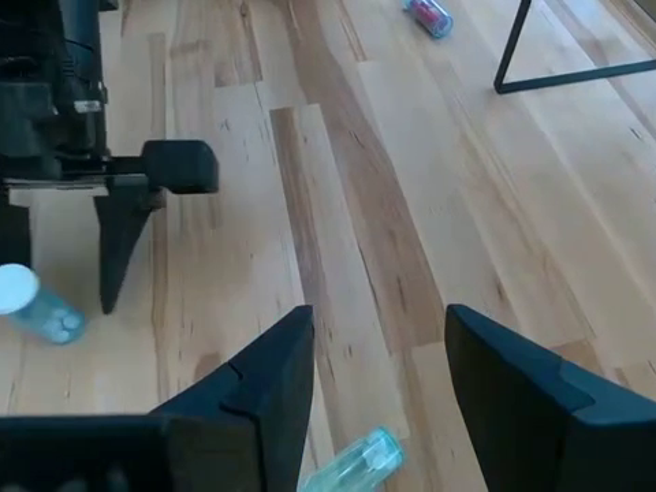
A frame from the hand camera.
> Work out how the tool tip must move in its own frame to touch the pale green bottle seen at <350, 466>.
left 0.8 cm / down 12.9 cm / forward 7.6 cm
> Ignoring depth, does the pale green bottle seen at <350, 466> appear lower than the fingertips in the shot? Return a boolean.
true
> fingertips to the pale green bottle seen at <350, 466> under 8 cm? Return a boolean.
false
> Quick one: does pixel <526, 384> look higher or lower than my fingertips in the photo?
lower
